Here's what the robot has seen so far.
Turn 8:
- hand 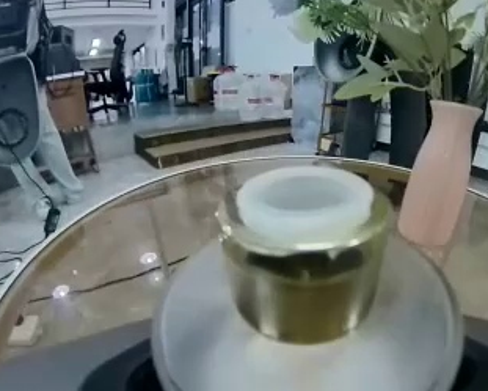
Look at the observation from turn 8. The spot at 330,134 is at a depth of 1.94 m.
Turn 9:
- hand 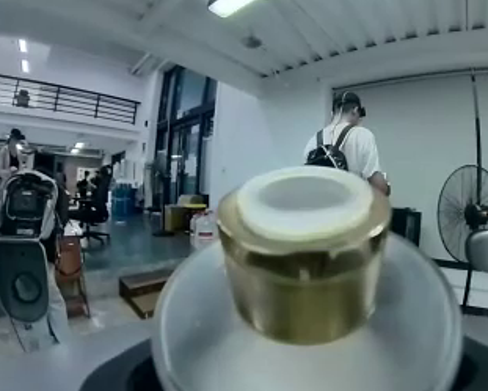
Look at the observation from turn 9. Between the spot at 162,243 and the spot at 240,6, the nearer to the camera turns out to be the spot at 240,6.
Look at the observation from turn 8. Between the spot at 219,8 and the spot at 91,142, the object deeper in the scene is the spot at 219,8.
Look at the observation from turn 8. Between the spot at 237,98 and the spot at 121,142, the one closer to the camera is the spot at 121,142.
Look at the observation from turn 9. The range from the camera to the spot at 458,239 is 1.35 m.
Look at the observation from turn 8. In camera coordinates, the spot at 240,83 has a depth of 2.61 m.
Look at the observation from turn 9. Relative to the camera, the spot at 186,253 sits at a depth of 3.06 m.
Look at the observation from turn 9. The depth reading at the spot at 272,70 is 3.10 m.
